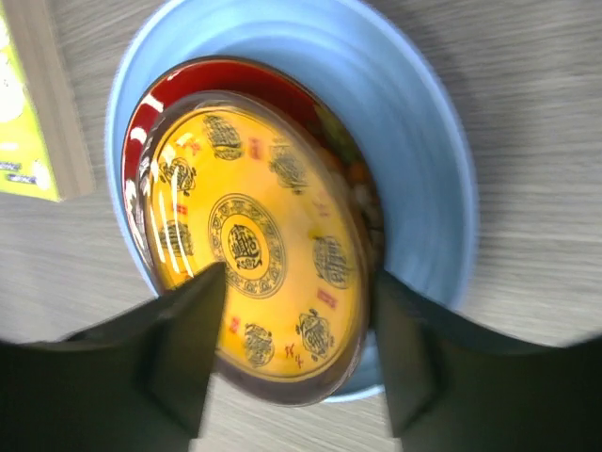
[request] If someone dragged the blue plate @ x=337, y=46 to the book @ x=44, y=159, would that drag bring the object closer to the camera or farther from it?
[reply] farther
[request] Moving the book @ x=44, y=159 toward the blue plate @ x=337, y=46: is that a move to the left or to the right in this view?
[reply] right
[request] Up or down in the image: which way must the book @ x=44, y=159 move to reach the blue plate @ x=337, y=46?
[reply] up
